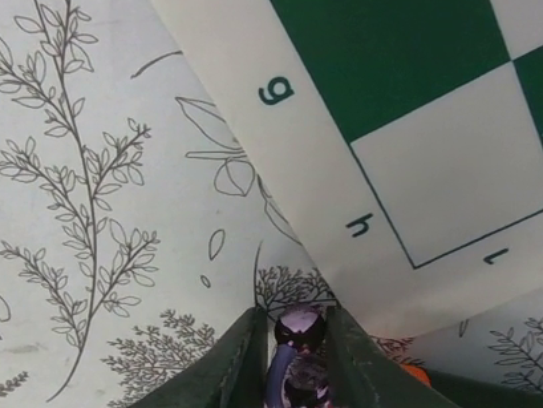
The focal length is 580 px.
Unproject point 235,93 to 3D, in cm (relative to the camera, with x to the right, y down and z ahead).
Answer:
(-0.7, -2.3, 12.1)

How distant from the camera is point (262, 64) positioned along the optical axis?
0.390ft

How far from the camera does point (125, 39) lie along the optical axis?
118mm

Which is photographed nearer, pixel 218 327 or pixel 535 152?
pixel 535 152

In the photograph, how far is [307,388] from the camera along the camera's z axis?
142mm

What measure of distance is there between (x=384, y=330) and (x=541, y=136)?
0.06m

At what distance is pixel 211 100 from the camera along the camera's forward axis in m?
0.12

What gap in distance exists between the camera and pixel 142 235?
0.454ft

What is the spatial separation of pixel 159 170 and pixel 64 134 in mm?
21

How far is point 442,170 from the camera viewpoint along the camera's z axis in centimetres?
12.9

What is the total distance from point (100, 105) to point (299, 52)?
4.3 cm

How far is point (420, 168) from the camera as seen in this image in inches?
5.06

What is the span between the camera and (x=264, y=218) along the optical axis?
136 mm

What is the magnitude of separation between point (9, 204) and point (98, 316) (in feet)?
0.12

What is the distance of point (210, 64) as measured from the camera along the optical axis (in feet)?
0.39

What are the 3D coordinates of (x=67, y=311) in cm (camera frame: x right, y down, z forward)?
(-5.3, 2.8, 14.9)

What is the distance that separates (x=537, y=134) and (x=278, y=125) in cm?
5.7

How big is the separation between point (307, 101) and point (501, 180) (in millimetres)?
48

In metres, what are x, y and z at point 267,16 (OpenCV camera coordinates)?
(-0.001, -0.036, 0.115)

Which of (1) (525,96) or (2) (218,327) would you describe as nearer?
(1) (525,96)

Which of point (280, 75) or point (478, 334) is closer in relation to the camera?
point (280, 75)
